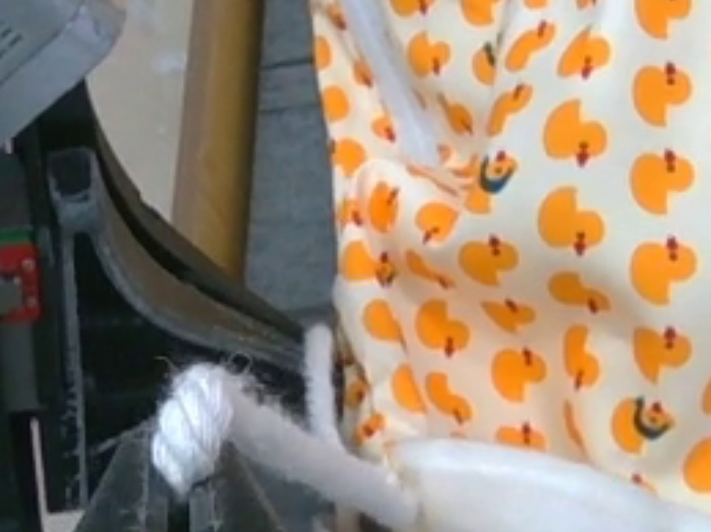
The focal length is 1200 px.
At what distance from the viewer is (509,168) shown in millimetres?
308

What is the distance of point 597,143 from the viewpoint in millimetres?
302

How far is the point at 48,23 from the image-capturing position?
0.608 ft

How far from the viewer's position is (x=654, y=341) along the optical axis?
30.3cm

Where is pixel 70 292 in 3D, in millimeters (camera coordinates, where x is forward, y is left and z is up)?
(235, 58, -5)

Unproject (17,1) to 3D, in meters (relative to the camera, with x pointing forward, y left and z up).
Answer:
(0.180, 0.053, 0.041)

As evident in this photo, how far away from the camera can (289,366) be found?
293 millimetres

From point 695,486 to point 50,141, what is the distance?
186mm

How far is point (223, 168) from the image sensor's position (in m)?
0.404

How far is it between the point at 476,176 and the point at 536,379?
5.9 centimetres

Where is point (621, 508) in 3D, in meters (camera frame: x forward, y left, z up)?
(0.244, -0.051, -0.048)

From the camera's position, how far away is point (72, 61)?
0.192 m

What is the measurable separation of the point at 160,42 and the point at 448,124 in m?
0.201

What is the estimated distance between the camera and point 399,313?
344mm

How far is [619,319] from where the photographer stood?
30.7cm
